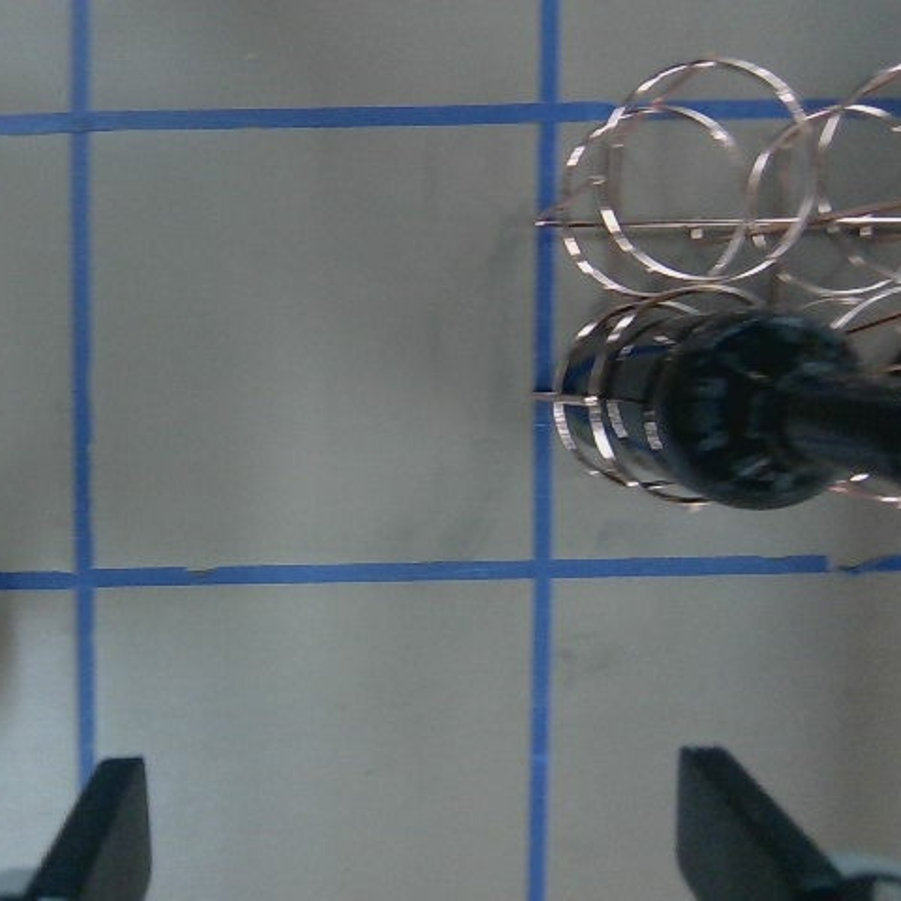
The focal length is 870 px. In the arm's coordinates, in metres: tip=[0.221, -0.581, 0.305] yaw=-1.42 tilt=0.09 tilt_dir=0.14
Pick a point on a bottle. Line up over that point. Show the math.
Bottle: pixel (753, 408)
Where the gripper would land: (367, 558)
Offset right in the picture ~ 0.119 m
Offset up in the picture ~ 0.070 m
Picture right, in the arm's axes = (cos(yaw), sin(yaw)) = (cos(-1.42), sin(-1.42)) = (0.150, -0.989)
Picture up, in the arm's axes = (-sin(yaw), cos(yaw)) = (0.989, 0.150)
Move = offset right * picture right + offset up * picture up = 0.119 * (0.150, -0.989) + 0.070 * (0.989, 0.150) = (0.087, -0.107) m
Goal = tip + move = (0.221, -0.581) + (0.087, -0.107) = (0.308, -0.688) m
Length of the move = sqrt(0.087**2 + (-0.107)**2) = 0.138 m
Already lined up (within 0.02 m)? 0.138 >= 0.02, so no
